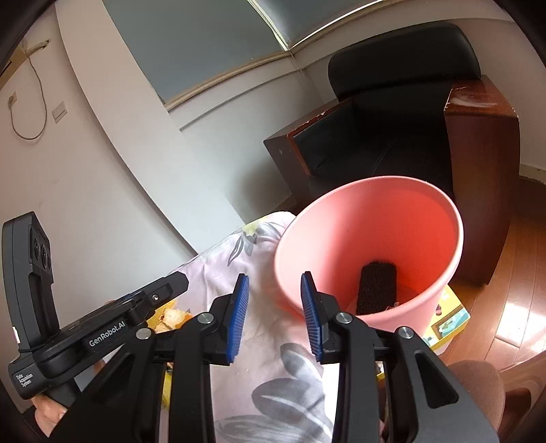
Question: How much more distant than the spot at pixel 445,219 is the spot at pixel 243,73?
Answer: 82.6 centimetres

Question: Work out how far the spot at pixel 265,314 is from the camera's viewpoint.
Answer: 23.6 centimetres

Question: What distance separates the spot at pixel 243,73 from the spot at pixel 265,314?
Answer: 128.1 centimetres

